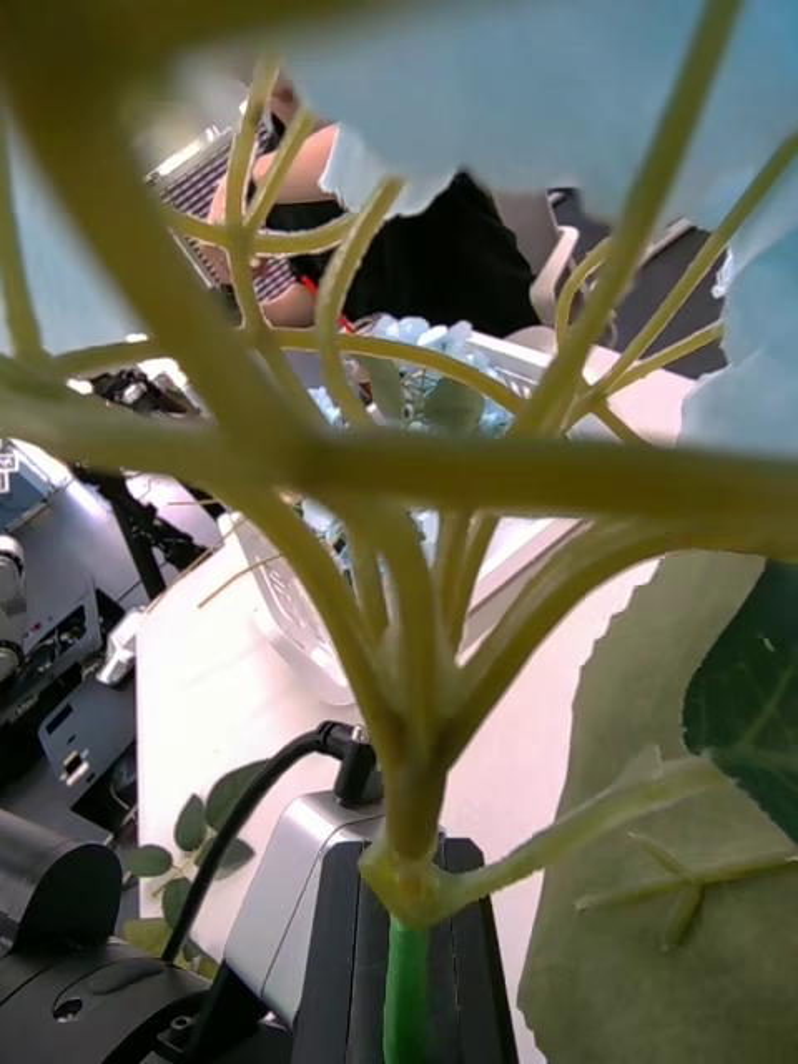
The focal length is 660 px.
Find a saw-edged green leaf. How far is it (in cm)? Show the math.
Position in the image: (190, 828)
Edge pixels: (191, 797), (191, 852)
Apparent size = 852 − 797 = 55 px
True size ≈ 5.3 cm
Distance from the camera = focal length × true size / apparent size = 660 × 5.3 / 55 = 63.6 cm
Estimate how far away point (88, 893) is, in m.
0.23
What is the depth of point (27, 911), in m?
0.21
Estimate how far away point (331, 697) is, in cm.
62.2
